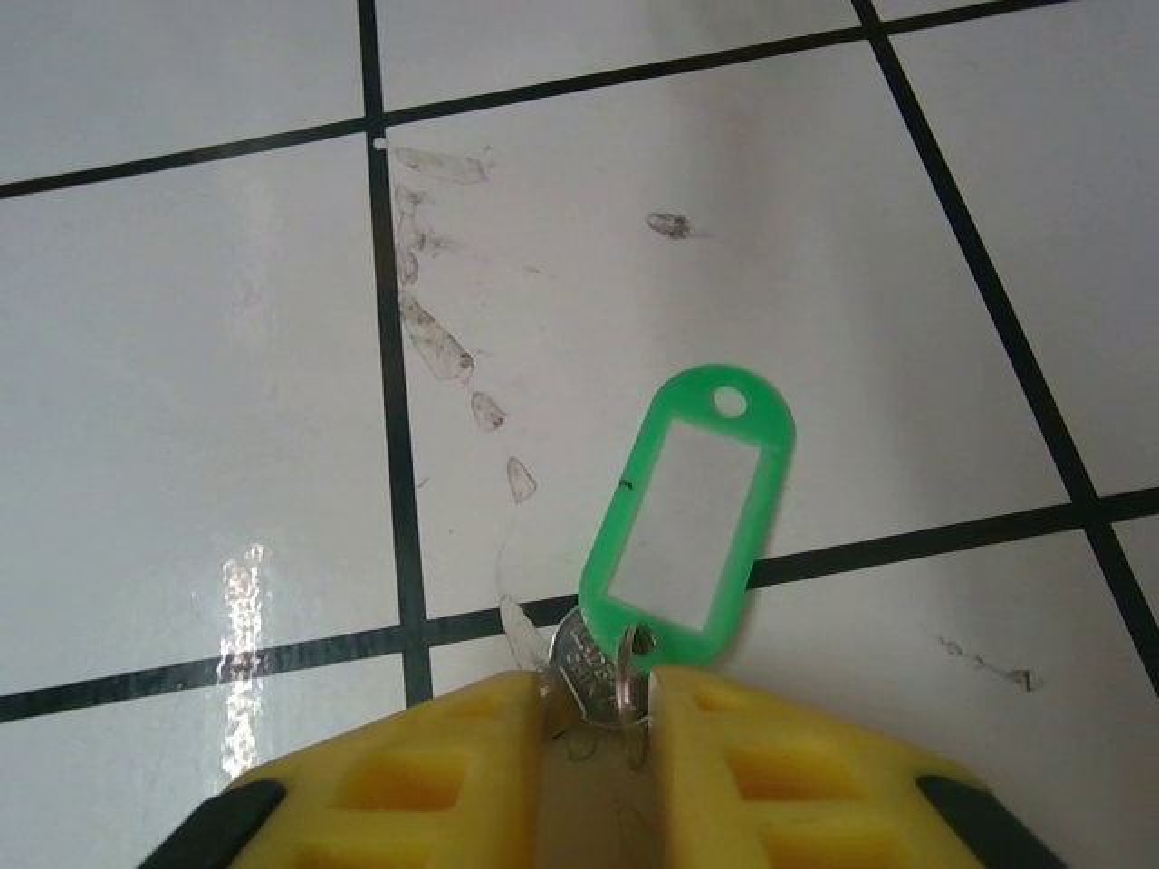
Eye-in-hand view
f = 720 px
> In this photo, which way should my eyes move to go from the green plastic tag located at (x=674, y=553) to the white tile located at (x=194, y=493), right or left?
left
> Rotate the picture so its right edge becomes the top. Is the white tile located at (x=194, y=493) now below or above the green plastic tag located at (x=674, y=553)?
below
